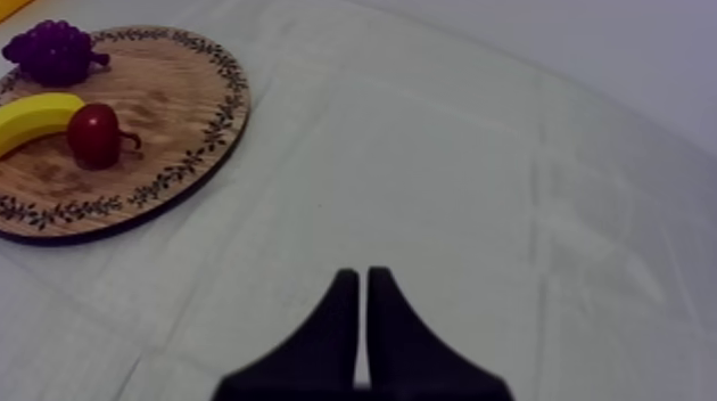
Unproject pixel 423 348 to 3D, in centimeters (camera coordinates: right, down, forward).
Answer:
(1.1, 2.6, 7.4)

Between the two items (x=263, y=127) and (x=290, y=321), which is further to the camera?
(x=263, y=127)

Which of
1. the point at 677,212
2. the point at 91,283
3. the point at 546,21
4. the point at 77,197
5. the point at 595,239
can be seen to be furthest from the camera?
the point at 546,21

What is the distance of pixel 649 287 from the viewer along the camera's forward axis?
34.3 cm

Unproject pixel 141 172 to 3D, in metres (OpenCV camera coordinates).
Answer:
(-0.178, -0.023, 0.331)

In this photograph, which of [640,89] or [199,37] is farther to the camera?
[640,89]

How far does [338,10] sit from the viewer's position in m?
0.576

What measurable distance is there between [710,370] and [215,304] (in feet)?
1.395

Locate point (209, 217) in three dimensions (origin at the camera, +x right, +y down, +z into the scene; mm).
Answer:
(-113, 12, 322)

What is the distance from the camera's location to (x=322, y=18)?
55.4 cm

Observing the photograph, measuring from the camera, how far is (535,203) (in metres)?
0.392

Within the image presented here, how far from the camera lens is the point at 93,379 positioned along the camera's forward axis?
222mm

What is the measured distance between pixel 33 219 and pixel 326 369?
0.325m

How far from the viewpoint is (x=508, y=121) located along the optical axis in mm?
472

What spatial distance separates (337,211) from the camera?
34.6cm

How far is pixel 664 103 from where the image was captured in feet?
1.766

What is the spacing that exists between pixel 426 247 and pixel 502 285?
0.218ft

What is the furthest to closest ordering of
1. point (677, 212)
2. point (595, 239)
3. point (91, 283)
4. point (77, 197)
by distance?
point (677, 212), point (595, 239), point (77, 197), point (91, 283)

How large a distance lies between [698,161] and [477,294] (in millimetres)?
490

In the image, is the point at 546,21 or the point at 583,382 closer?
the point at 583,382

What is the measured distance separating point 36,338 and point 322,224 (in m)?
0.229

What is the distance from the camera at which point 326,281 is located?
301mm

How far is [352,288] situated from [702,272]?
46.6 cm
